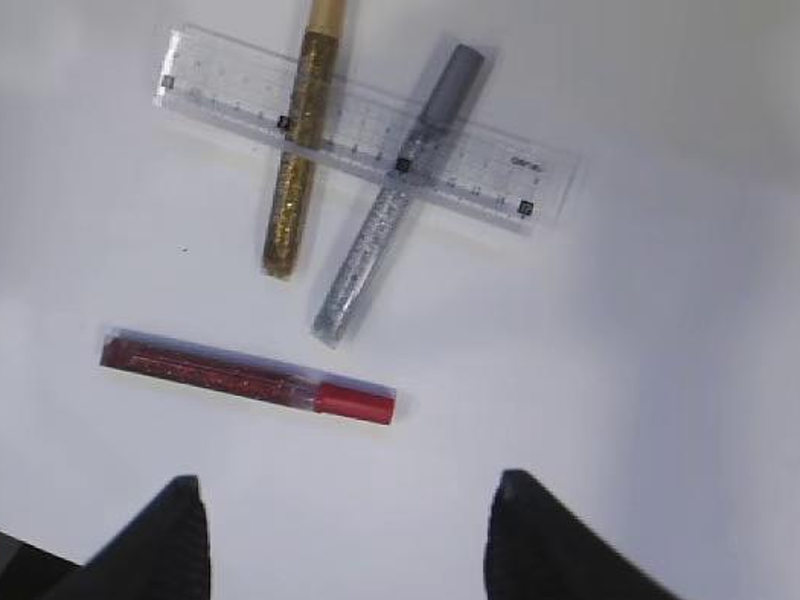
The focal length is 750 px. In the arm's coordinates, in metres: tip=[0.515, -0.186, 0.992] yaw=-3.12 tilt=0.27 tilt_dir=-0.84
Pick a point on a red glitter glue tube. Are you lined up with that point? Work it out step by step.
Red glitter glue tube: at (192, 366)
Spot straight below the gripper: (418, 292)
Gap right in the picture: about -0.096 m
Gap up in the picture: about -0.033 m
Picture right, in the arm's axes = (cos(yaw), sin(yaw)) = (cos(-3.12), sin(-3.12)) = (-1.000, -0.022)
Picture up, in the arm's axes = (-sin(yaw), cos(yaw)) = (0.022, -1.000)
Move = gap right * picture right + gap up * picture up = -0.096 * (-1.000, -0.022) + (-0.033) * (0.022, -1.000) = (0.095, 0.035) m
Goal = tip + move = (0.515, -0.186) + (0.095, 0.035) = (0.610, -0.151) m
Length of the move = sqrt(0.095^2 + 0.035^2) = 0.101 m
Lined up (within 0.02 m)? 0.101 >= 0.02, so no
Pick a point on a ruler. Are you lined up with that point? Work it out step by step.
Ruler: at (508, 181)
Spot straight below the gripper: (418, 292)
Gap right in the picture: about 0.035 m
Gap up in the picture: about 0.045 m
Picture right, in the arm's axes = (cos(yaw), sin(yaw)) = (cos(-3.12), sin(-3.12)) = (-1.000, -0.022)
Picture up, in the arm's axes = (-sin(yaw), cos(yaw)) = (0.022, -1.000)
Move = gap right * picture right + gap up * picture up = 0.035 * (-1.000, -0.022) + 0.045 * (0.022, -1.000) = (-0.034, -0.046) m
Goal = tip + move = (0.515, -0.186) + (-0.034, -0.046) = (0.481, -0.232) m
Length of the move = sqrt((-0.034)^2 + (-0.046)^2) = 0.057 m
Lined up (within 0.02 m)? 0.057 >= 0.02, so no
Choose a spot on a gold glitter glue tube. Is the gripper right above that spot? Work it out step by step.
Gold glitter glue tube: at (319, 54)
Spot straight below the gripper: (418, 292)
Gap right in the picture: about -0.041 m
Gap up in the picture: about 0.094 m
Picture right, in the arm's axes = (cos(yaw), sin(yaw)) = (cos(-3.12), sin(-3.12)) = (-1.000, -0.022)
Picture up, in the arm's axes = (-sin(yaw), cos(yaw)) = (0.022, -1.000)
Move = gap right * picture right + gap up * picture up = -0.041 * (-1.000, -0.022) + 0.094 * (0.022, -1.000) = (0.043, -0.093) m
Goal = tip + move = (0.515, -0.186) + (0.043, -0.093) = (0.558, -0.279) m
Length of the move = sqrt(0.043^2 + (-0.093)^2) = 0.102 m
Lined up (within 0.02 m)? 0.102 >= 0.02, so no
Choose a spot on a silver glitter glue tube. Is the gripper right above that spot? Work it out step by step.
Silver glitter glue tube: at (416, 156)
Spot straight below the gripper: (418, 292)
Gap right in the picture: about -0.001 m
Gap up in the picture: about 0.055 m
Picture right, in the arm's axes = (cos(yaw), sin(yaw)) = (cos(-3.12), sin(-3.12)) = (-1.000, -0.022)
Picture up, in the arm's axes = (-sin(yaw), cos(yaw)) = (0.022, -1.000)
Move = gap right * picture right + gap up * picture up = -0.001 * (-1.000, -0.022) + 0.055 * (0.022, -1.000) = (0.002, -0.055) m
Goal = tip + move = (0.515, -0.186) + (0.002, -0.055) = (0.517, -0.241) m
Length of the move = sqrt(0.002^2 + (-0.055)^2) = 0.055 m
Lined up (within 0.02 m)? 0.055 >= 0.02, so no
